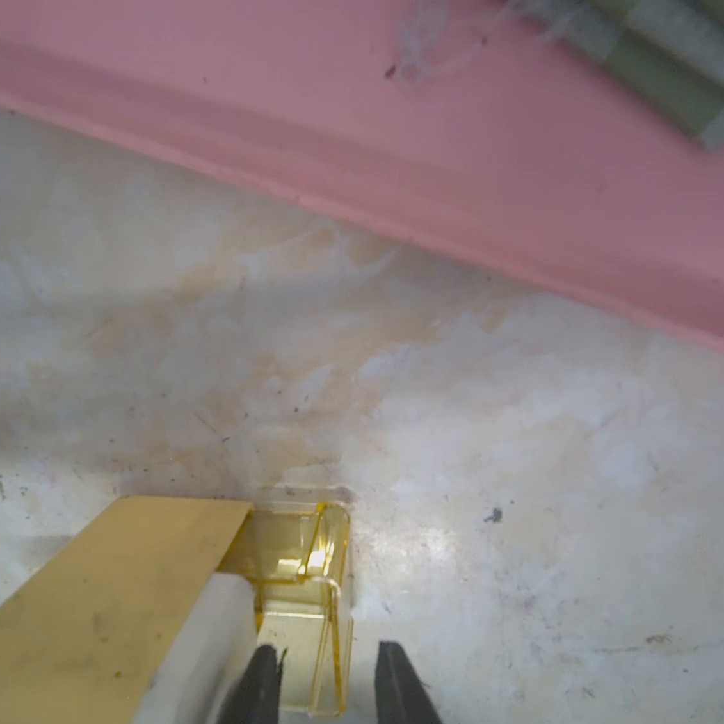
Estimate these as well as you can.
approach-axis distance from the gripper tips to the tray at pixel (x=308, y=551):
3.7 centimeters
